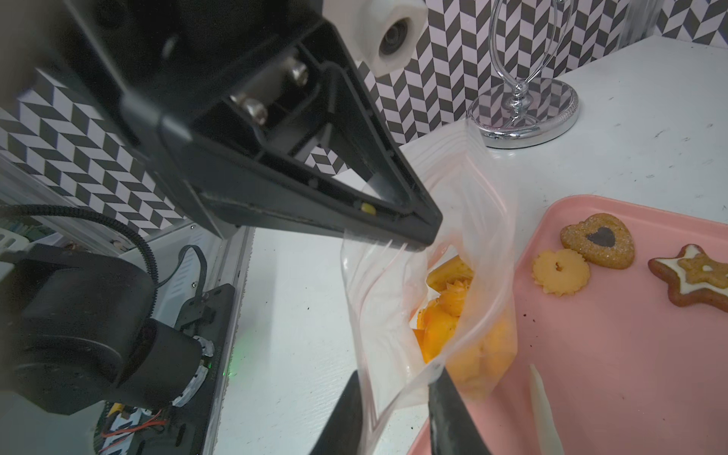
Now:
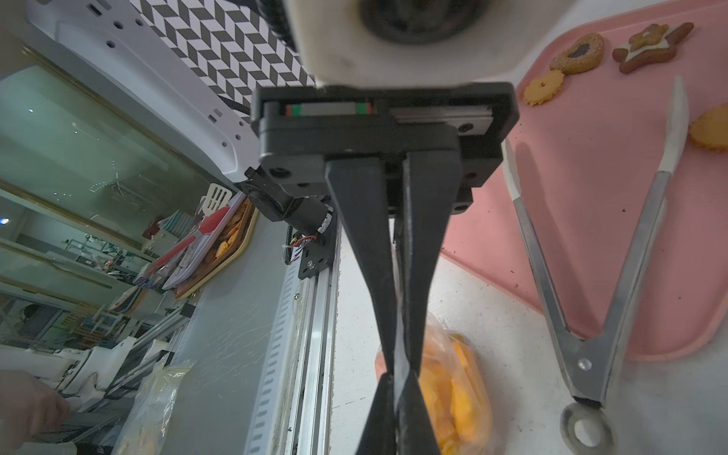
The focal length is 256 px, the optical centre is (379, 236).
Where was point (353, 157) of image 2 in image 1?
moved
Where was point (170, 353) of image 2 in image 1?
out of view
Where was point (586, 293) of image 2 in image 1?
out of view
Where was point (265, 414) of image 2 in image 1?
out of view
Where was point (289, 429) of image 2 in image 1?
out of view
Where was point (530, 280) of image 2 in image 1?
out of view
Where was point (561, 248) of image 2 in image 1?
out of view
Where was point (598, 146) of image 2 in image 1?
[692, 453]
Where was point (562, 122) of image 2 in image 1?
[609, 359]
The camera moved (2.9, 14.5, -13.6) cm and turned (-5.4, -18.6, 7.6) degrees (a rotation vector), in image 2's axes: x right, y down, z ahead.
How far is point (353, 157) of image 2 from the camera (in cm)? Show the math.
Match in image 1: it moved, so can't triangulate
Estimated depth ≈ 9.3 cm
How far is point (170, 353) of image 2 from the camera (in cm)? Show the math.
Match in image 1: out of view, so can't triangulate
Estimated depth ≈ 52.4 cm
